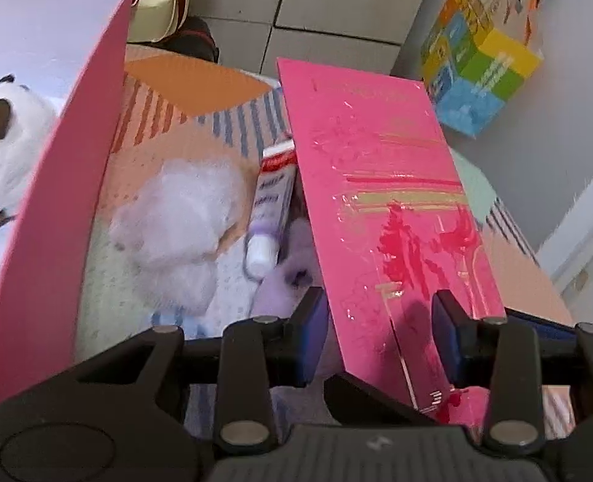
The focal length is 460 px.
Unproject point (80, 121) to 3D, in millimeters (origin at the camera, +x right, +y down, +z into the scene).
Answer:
(-101, -51, 190)

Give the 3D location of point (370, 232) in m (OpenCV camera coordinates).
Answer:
(0.030, -0.004, 0.185)

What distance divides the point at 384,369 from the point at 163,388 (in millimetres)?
104

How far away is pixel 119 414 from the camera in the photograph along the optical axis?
0.066 meters

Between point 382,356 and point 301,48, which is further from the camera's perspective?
point 301,48

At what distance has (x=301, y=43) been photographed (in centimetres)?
99.3

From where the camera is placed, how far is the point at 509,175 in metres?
0.735

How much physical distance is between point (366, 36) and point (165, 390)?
108.3cm

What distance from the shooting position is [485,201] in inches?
16.04

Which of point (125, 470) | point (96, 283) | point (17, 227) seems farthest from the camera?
point (96, 283)

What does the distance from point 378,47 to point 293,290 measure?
3.194 feet

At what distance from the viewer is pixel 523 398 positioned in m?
0.068

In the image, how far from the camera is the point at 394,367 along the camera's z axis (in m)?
0.165

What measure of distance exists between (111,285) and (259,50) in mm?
866

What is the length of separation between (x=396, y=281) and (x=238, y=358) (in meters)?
0.103

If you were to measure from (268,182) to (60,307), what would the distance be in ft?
0.546

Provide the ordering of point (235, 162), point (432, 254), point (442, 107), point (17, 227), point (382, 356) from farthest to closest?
1. point (442, 107)
2. point (235, 162)
3. point (432, 254)
4. point (382, 356)
5. point (17, 227)

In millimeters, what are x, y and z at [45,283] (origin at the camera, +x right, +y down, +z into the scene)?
(-95, 18, 153)

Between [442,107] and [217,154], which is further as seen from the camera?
[442,107]

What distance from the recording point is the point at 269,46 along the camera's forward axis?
0.979 m

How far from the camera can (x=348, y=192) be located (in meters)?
0.190

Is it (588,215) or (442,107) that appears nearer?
(588,215)

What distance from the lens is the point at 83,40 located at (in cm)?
28.9
